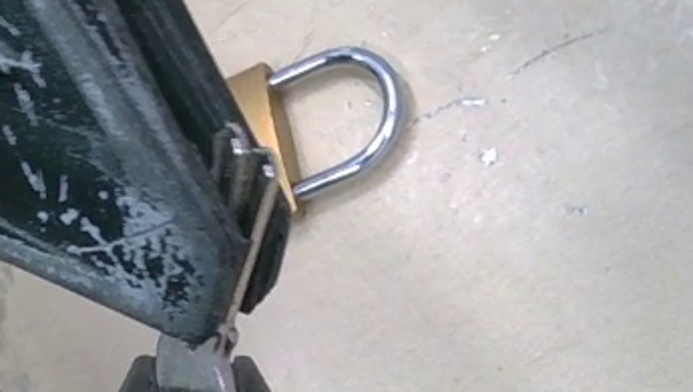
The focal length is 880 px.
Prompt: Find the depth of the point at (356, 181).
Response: 13.6 inches

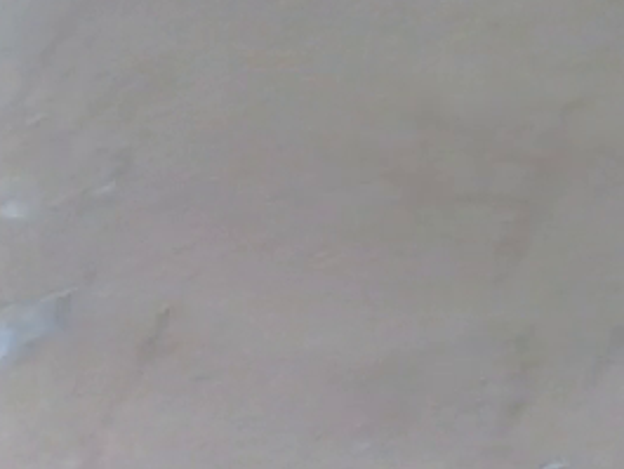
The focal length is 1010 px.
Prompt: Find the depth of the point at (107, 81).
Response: 9.0 inches

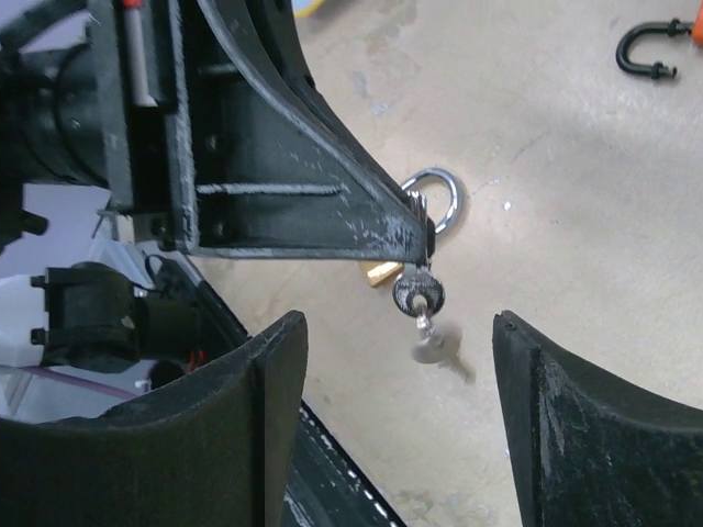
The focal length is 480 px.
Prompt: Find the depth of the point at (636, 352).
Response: 10.1 inches

